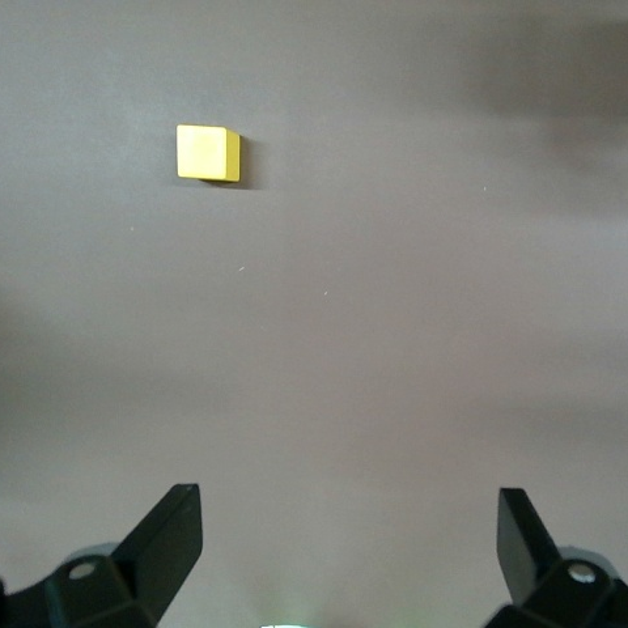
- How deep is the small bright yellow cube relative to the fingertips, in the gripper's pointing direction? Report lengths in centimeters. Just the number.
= 36.3
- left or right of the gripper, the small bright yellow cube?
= left
